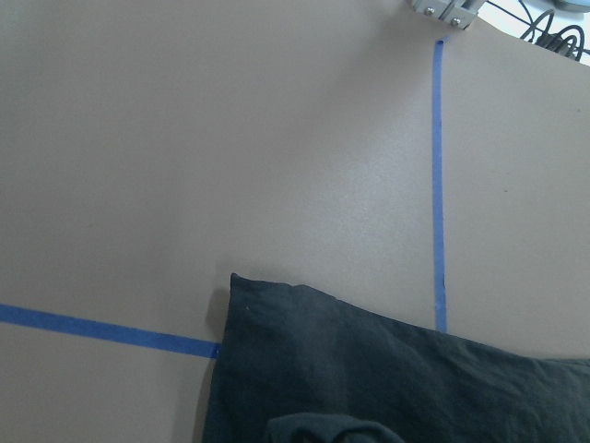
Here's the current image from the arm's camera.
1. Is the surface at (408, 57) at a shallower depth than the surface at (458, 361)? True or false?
false
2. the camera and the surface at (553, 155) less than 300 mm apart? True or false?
false
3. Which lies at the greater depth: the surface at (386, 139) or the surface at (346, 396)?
the surface at (386, 139)
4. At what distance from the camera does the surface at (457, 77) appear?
444 mm
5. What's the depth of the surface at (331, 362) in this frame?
288 mm
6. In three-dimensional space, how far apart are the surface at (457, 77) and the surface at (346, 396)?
338 mm
